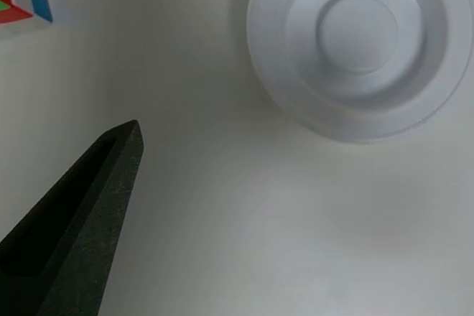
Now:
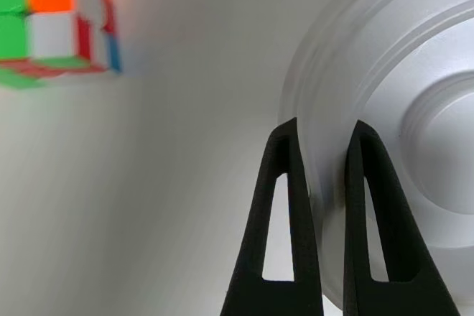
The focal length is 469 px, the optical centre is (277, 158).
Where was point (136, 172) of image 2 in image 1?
[81, 119]
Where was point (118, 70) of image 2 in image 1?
[48, 20]
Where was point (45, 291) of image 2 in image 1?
hidden
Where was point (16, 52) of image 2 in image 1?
out of view
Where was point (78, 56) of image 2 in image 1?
out of view
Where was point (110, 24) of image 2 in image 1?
out of view
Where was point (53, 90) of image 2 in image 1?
out of view
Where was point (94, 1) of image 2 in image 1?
out of view
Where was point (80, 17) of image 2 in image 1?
out of view
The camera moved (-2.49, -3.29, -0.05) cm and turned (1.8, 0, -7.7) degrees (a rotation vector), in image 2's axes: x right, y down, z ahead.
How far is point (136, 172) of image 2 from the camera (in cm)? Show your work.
Match in image 1: (81, 119)
Lens distortion: small
With the camera's turn undone = (81, 119) rotated by (-1.8, 0, 7.7) degrees = (88, 108)
Parallax in y = 108 - 172 = -64 px
Pixels from centre = 108 - 158 = -50 px
Depth = (focal length * move down - pixels from centre * move ahead) / parallax = (469 * (-3.29) - (-50) * (-0.05)) / (-64) = (-1543.01 - 2.5) / (-64) = -1545.51 / (-64) = 24.1 cm
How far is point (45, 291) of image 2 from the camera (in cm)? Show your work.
Match in image 1: hidden, so can't triangulate
Depth by eye ~ 23.8 cm
